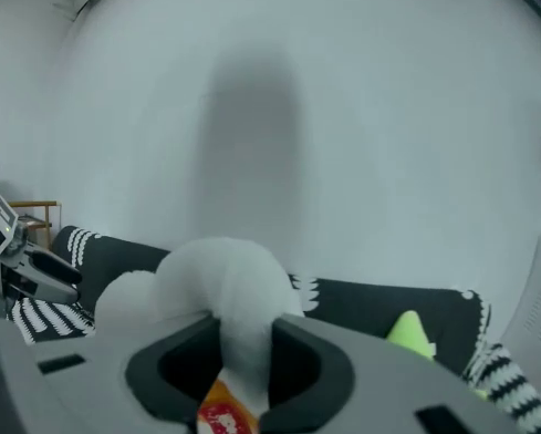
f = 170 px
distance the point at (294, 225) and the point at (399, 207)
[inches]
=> approx. 8.1 in
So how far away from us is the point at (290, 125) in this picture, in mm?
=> approx. 310 mm
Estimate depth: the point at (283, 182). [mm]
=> approx. 321 mm
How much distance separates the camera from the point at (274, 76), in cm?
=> approx. 30.4 cm
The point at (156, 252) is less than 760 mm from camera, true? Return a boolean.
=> true
